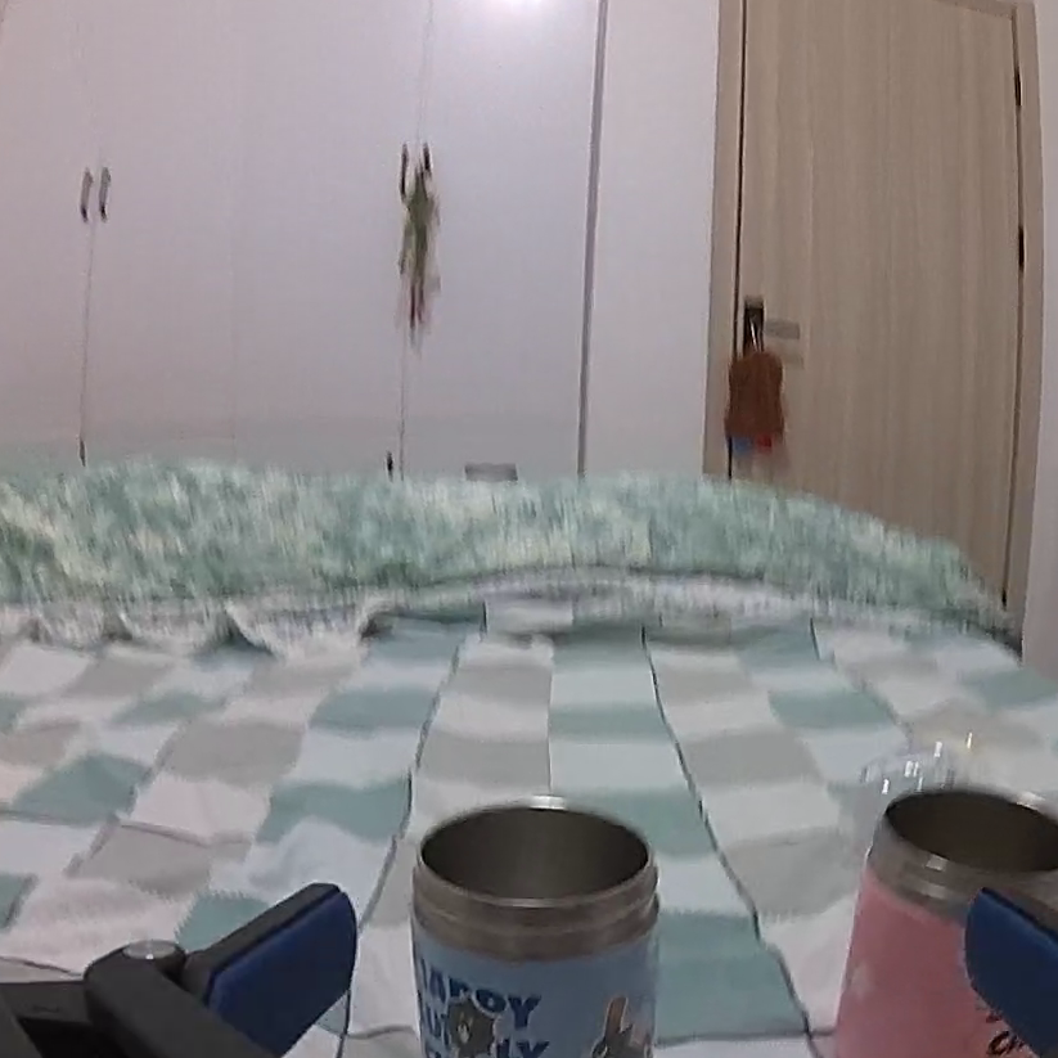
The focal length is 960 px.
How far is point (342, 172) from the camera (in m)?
2.017
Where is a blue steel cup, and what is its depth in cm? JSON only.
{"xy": [536, 981], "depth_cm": 26.4}
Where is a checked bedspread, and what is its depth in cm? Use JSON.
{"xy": [26, 773], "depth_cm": 58.5}
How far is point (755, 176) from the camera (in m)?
2.185
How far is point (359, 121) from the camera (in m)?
1.993
